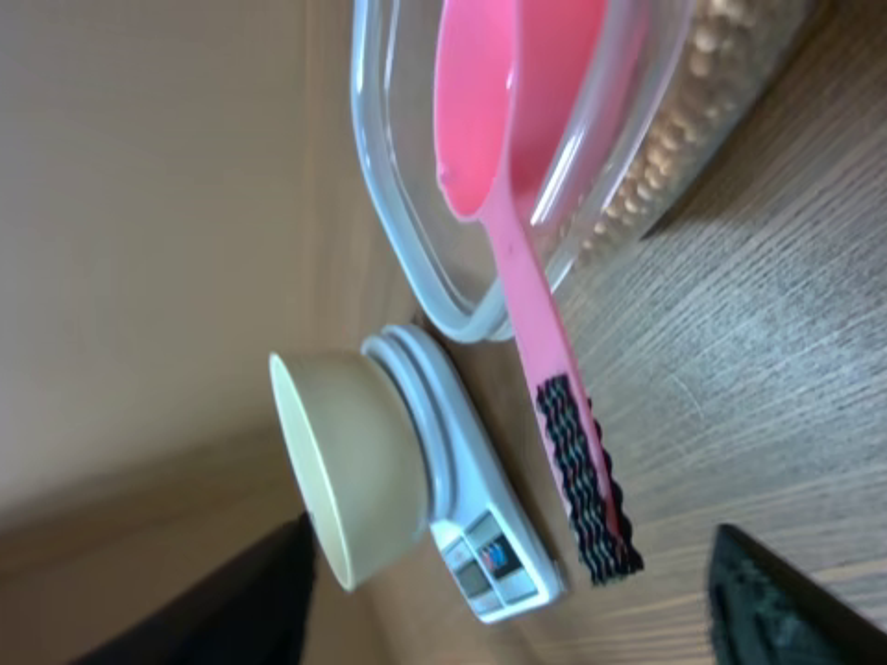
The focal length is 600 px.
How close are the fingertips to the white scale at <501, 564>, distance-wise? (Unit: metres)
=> 0.302 metres
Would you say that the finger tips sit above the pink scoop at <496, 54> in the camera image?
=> no
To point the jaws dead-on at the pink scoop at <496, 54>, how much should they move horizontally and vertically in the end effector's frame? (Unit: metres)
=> left 0.006 metres, then up 0.072 metres
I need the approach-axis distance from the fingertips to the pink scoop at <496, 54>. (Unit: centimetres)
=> 12.9 centimetres
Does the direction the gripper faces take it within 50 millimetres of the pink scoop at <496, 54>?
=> no
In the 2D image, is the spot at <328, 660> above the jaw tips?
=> no
